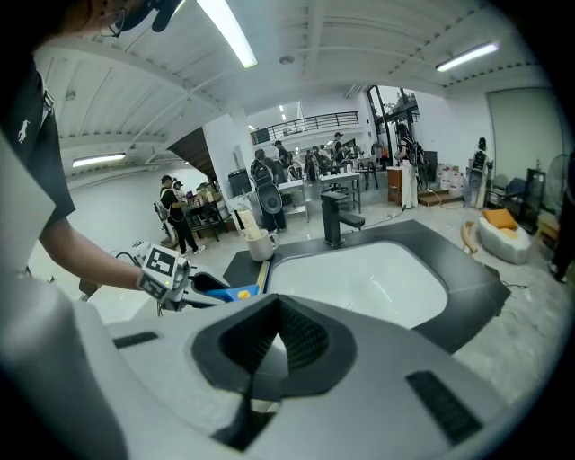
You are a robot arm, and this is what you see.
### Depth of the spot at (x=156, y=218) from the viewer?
Judging by eye, the spot at (x=156, y=218) is 3.23 metres from the camera.

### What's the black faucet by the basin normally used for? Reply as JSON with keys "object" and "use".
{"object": "black faucet", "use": "running water into the basin"}

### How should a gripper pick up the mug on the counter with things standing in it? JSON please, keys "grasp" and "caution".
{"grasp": "hold it gently by the body or handle and keep it upright", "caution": "don't tip it, or the items inside could fall out"}

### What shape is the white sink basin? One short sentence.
The basin is roughly rectangular with rounded corners.

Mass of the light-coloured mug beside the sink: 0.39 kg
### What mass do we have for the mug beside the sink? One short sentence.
The mug's mass is 0.39 kg.

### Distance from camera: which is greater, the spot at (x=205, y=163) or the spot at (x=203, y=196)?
Ranking the spot at (x=205, y=163) and the spot at (x=203, y=196) by depth, the farther comes out as the spot at (x=205, y=163).

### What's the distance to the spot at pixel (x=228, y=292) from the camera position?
Looking through the camera, the spot at pixel (x=228, y=292) is about 0.28 metres away.

